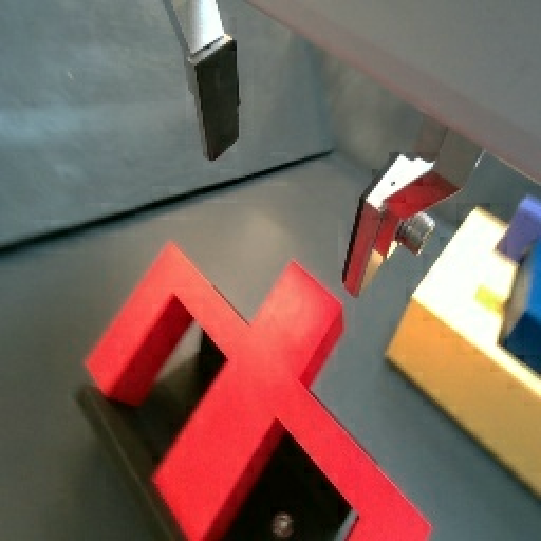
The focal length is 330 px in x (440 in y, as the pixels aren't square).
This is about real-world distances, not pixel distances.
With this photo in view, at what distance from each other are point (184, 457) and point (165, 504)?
16mm

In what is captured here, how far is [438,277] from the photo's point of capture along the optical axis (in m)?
0.277

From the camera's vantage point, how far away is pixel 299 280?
15.9 cm

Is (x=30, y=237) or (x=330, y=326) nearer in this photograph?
(x=330, y=326)

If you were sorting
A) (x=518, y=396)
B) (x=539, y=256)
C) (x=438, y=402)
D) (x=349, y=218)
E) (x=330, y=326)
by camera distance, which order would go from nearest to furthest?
1. (x=330, y=326)
2. (x=518, y=396)
3. (x=438, y=402)
4. (x=539, y=256)
5. (x=349, y=218)

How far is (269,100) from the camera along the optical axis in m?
0.486

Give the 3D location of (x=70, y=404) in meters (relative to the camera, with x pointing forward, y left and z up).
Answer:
(0.191, 0.113, -0.059)

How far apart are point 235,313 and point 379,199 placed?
0.084 meters

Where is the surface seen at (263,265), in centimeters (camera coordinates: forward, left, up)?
(32.5, 0.1, 0.4)

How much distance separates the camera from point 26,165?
10.33 inches

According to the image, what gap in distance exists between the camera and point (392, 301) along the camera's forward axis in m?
0.339

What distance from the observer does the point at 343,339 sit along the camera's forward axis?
0.934 ft

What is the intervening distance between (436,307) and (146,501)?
21.6cm

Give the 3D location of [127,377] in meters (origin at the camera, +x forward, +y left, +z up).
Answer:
(0.174, 0.072, -0.043)

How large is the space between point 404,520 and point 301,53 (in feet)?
1.835

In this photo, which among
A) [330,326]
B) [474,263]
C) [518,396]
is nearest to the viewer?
[330,326]

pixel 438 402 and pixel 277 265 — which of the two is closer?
pixel 438 402

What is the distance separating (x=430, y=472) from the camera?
8.68 inches

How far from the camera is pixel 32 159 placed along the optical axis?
0.266 meters

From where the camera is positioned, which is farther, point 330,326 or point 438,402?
point 438,402

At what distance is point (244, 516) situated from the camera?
0.554ft

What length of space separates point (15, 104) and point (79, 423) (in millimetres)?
208

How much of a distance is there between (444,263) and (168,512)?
271 millimetres
